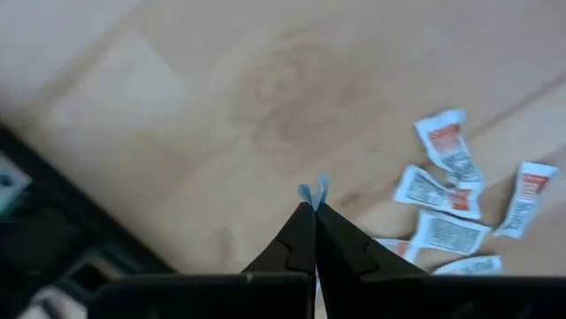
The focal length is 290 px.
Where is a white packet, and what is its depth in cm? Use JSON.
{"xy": [535, 174], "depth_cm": 19.6}
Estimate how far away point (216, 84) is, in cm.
18.0
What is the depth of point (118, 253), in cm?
20.9
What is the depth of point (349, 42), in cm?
16.8
